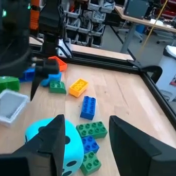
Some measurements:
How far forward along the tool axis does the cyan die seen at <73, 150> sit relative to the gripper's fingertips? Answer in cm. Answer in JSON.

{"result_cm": 10.2}

